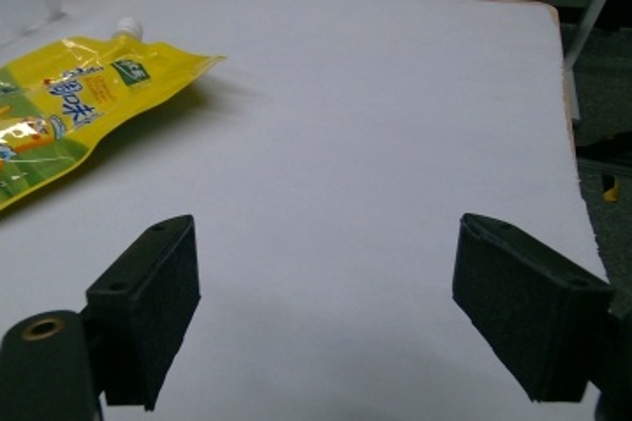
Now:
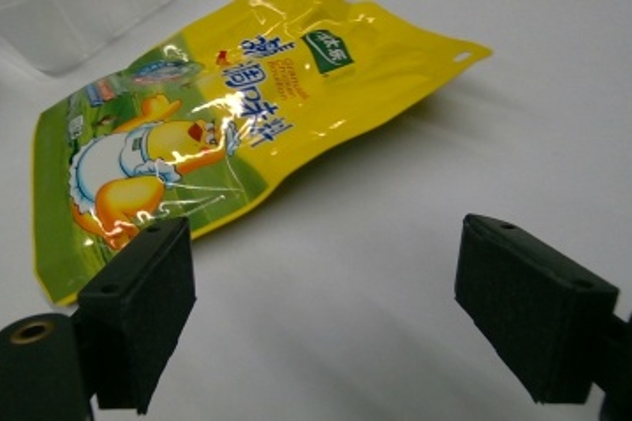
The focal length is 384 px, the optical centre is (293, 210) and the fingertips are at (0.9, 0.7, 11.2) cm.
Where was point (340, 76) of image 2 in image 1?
[141, 86]
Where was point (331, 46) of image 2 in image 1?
[133, 68]
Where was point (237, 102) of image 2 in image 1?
[61, 105]
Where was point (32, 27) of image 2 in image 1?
out of view
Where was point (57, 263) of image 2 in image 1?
out of view
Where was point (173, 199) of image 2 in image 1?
[12, 169]
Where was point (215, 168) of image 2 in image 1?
[47, 146]
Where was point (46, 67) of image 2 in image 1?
out of view
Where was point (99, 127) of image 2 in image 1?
out of view
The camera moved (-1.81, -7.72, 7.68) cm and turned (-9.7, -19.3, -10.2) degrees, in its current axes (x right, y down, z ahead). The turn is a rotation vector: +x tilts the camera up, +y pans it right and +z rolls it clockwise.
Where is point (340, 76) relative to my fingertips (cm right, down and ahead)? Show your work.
Same point in image 1: (141, 86)
Lens distortion: small
Corrected for the turn = (141, 86) rotated by (9.7, 19.3, 10.2) degrees = (301, 5)
Disparity in y = 5 - 76 = -71 px
Pixels from centre = 5 - 210 = -205 px
Depth = (focal length * move down - pixels from centre * move ahead) / disparity = (384 * (-7.72) - (-205) * 7.68) / (-71) = (-2964.48 - (-1574.4)) / (-71) = -1390.08 / (-71) = 19.6 cm
Right of the camera = (x - centre x) * depth / focal length = (340 - 293) * 19.6 / 384 = 2.4 cm
Down from the camera = (y - centre y) * depth / focal length = (76 - 210) * 19.6 / 384 = -6.8 cm
From the fingertips = (right, down, depth) - fingertips = (2.4, -6.8, 19.6) - (0.9, 0.7, 11.2) = (1.5, -7.5, 8.4) cm
Would closing now pinch that exact spot? no
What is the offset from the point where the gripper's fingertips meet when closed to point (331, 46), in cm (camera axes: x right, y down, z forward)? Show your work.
Same point in image 1: (133, 68)
Lens distortion: small
Corrected for the turn = (133, 68) rotated by (9.7, 19.3, 10.2) degrees = (296, -14)
Disparity in y = -14 - 46 = -60 px
Pixels from centre = -14 - 210 = -224 px
Depth = (focal length * move down - pixels from centre * move ahead) / disparity = (384 * (-7.72) - (-224) * 7.68) / (-60) = (-2964.48 - (-1720.32)) / (-60) = -1244.16 / (-60) = 20.7 cm
Right of the camera = (x - centre x) * depth / focal length = (331 - 293) * 20.7 / 384 = 2.0 cm
Down from the camera = (y - centre y) * depth / focal length = (46 - 210) * 20.7 / 384 = -8.8 cm
From the fingertips = (right, down, depth) - fingertips = (2.0, -8.8, 20.7) - (0.9, 0.7, 11.2) = (1.1, -9.5, 9.5) cm
Would closing now pinch that exact spot? no
